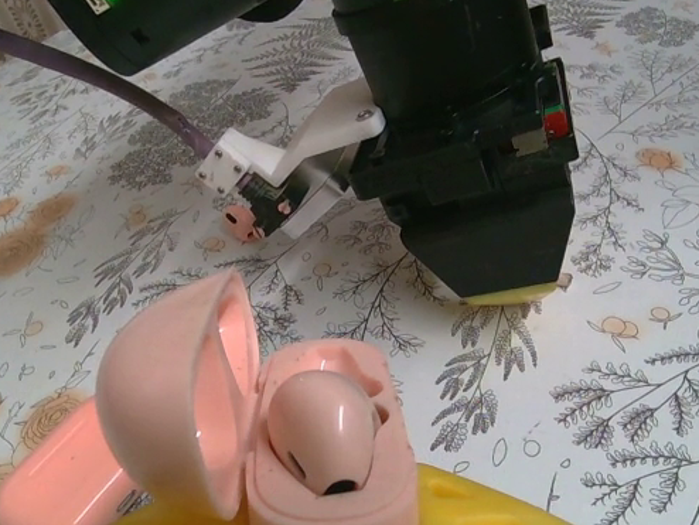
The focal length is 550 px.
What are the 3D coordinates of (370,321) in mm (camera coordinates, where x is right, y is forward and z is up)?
(9, 247, -27)

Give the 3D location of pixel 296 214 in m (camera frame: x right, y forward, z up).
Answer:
(-0.022, 0.224, 0.019)

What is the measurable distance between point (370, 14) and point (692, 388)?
174 mm

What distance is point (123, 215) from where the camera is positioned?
0.333 metres

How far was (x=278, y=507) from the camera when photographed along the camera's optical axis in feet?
0.185

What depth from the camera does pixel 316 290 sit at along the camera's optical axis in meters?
0.266

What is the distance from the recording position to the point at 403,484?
0.194 feet

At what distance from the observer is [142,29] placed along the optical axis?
15.8 cm

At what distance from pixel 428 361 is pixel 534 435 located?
0.050 meters

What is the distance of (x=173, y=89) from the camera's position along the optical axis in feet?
1.518

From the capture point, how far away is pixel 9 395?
0.784ft

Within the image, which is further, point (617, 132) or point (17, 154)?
point (17, 154)

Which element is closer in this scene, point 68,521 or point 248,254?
point 68,521

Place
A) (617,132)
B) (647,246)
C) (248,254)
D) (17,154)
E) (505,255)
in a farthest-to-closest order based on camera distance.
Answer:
(17,154) > (617,132) > (248,254) > (647,246) > (505,255)

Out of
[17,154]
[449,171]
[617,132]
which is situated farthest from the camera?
[17,154]

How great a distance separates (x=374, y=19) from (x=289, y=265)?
140mm

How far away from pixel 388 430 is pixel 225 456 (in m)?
0.020

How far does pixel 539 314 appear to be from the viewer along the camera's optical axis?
23.9cm

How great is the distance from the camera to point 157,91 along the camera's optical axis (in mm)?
464

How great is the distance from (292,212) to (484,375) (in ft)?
0.330

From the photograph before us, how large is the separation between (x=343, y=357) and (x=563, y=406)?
147 millimetres

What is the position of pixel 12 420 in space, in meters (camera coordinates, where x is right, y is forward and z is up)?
(-0.146, 0.228, -0.069)

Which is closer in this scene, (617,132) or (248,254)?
(248,254)
